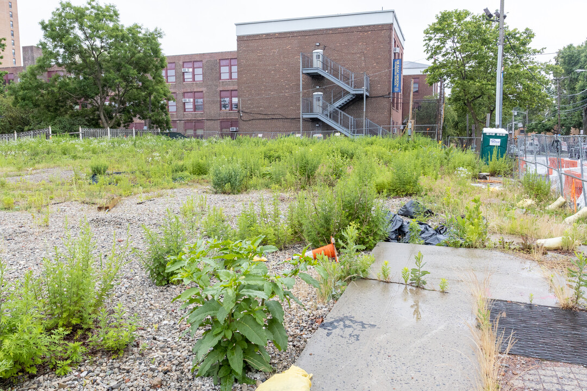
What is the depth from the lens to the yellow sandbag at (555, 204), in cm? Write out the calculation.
Edge pixels: (549, 210), (563, 198)
Actual size parallel to the image plane ≈ 36.2 cm
Size in pixels = sqrt((563 - 549)^2 + (210 - 198)^2) = 18 px
Focal length ≈ 410 px
Depth = focal length * actual size / size in pixels = 410 * 36.2 / 18 = 824.6 cm
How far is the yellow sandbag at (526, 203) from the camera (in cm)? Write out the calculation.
Edge pixels: (516, 203), (535, 203)
Actual size parallel to the image plane ≈ 37.1 cm
Size in pixels = 535 - 516 = 19 px
Depth = focal length * actual size / size in pixels = 410 * 37.1 / 19 = 800.6 cm
